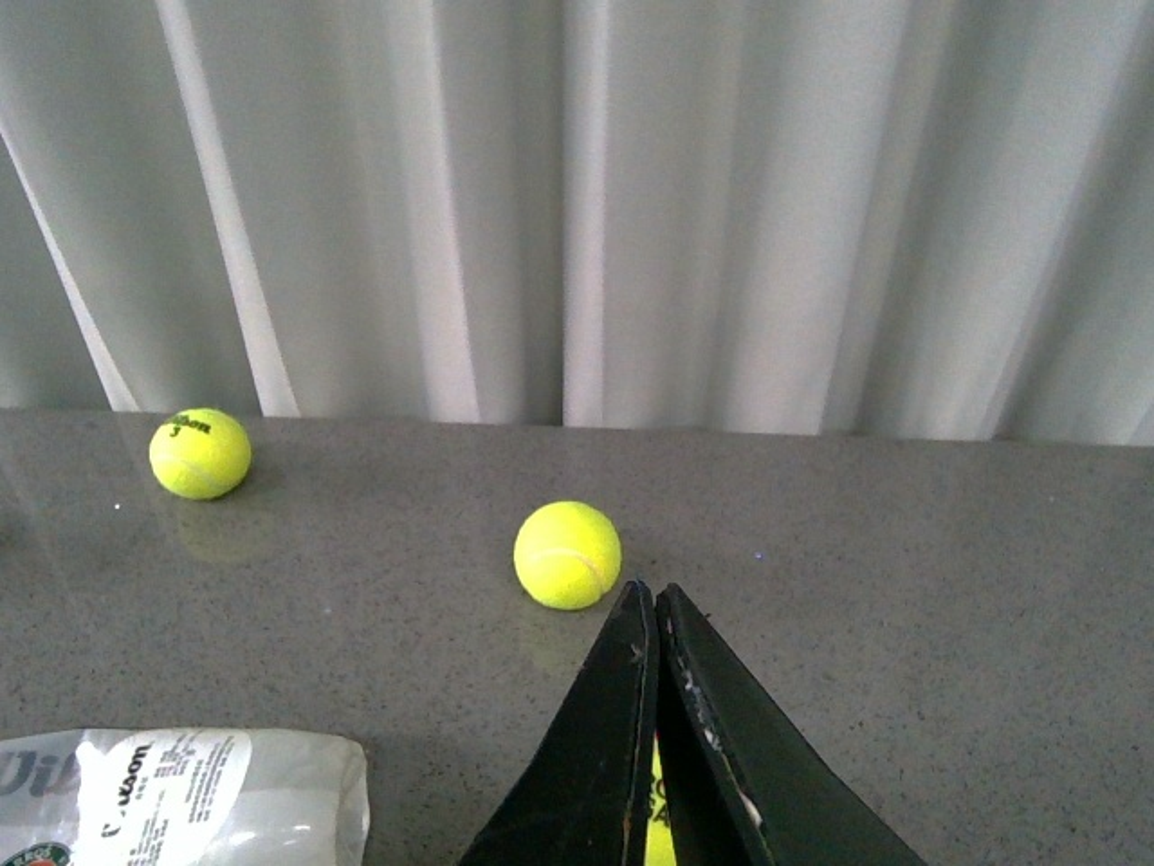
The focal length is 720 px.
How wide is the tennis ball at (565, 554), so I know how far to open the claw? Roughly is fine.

Around 67 mm

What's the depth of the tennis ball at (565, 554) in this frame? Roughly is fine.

Around 428 mm

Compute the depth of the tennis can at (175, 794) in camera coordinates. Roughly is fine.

Around 262 mm

